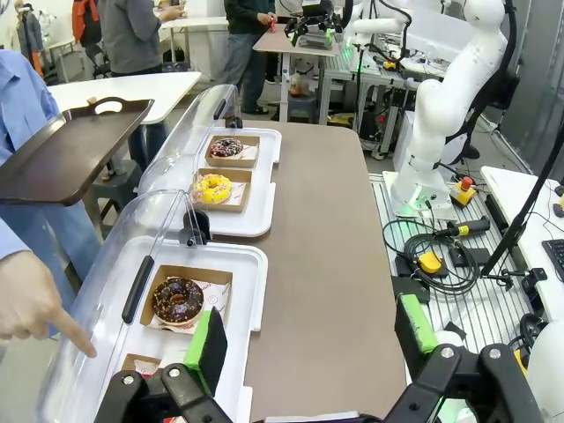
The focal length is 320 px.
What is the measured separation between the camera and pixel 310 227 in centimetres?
77.7

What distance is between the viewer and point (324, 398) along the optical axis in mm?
465

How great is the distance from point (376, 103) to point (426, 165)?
2.513 metres

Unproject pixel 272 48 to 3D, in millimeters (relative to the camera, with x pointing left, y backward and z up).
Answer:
(19, -2128, 1245)

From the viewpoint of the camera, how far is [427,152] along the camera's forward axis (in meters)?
0.889

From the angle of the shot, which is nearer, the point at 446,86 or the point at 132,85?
the point at 446,86

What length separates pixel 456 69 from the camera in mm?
714

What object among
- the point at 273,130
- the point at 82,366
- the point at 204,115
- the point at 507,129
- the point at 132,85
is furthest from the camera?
the point at 507,129

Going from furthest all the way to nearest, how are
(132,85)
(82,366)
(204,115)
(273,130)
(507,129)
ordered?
(507,129)
(132,85)
(273,130)
(204,115)
(82,366)

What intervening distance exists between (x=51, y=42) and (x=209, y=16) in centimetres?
314.8

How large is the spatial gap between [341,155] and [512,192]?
73.9 cm

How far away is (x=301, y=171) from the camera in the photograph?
92.9 cm

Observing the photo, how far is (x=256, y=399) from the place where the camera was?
1.480 ft

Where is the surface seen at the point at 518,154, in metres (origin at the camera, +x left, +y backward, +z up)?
(-3.059, -3.148, 0.802)

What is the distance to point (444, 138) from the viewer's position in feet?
2.831

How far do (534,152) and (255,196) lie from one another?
3.687 meters

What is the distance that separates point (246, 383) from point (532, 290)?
90.0 cm

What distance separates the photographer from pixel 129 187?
1.650m

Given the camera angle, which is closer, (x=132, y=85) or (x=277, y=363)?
(x=277, y=363)

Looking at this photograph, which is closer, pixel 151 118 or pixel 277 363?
pixel 277 363

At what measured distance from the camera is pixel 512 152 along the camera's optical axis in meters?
3.448

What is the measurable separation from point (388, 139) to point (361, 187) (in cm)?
217.3

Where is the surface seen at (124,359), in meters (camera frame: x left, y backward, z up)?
(0.245, -0.447, -0.229)
